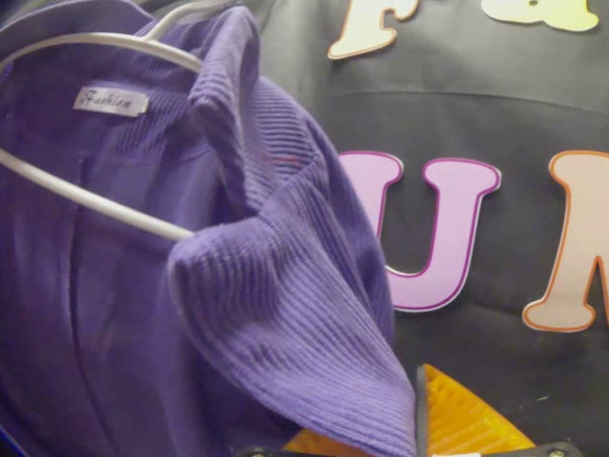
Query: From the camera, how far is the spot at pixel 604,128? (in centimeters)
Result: Roughly 29.1 centimeters from the viewpoint.
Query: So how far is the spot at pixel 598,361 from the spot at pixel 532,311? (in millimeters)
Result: That's roughly 152 millimeters.
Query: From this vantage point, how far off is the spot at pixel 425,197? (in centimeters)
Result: 48.4 centimeters from the camera.
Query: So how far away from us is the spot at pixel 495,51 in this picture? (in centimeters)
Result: Looks like 41.8 centimeters.
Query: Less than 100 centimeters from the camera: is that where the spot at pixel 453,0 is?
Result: Yes.
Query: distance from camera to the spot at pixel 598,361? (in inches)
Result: Around 11.1 inches.
